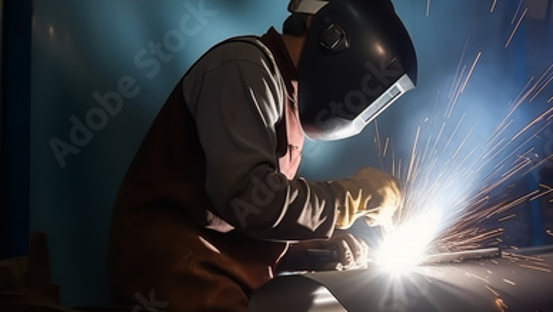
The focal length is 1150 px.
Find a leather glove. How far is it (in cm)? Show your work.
Location: (366, 198)
Endpoints: (337, 208), (399, 188)
Span in pixels = √((399 - 337)² + (208 - 188)²) = 65 px
Real span ≈ 14.1 cm
Distance from the camera = focal length · real span / span in pixels = 1150 · 14.1 / 65 = 249.5 cm
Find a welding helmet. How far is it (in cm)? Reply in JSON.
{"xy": [350, 59], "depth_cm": 237.5}
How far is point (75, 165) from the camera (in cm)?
257.0
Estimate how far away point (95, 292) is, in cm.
260.2
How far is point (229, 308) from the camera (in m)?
2.294
